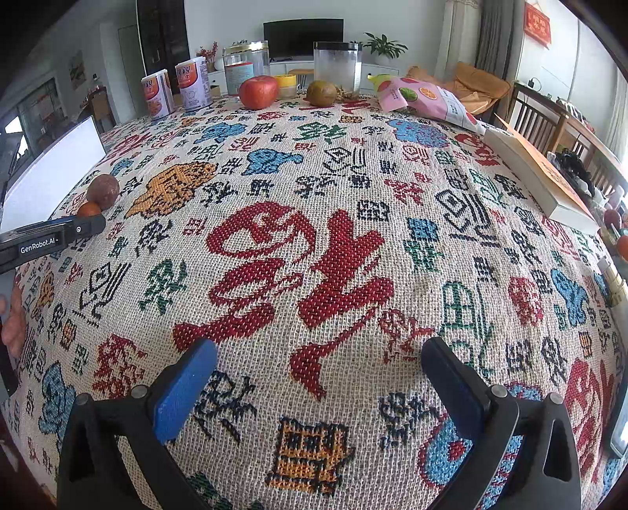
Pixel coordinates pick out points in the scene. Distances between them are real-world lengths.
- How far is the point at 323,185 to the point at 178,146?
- 23.3 centimeters
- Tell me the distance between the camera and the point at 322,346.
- 11.1 centimeters
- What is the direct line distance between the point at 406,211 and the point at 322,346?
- 11.7 centimeters
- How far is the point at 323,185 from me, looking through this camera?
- 18.2 centimeters
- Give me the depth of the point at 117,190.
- 17.4 centimeters
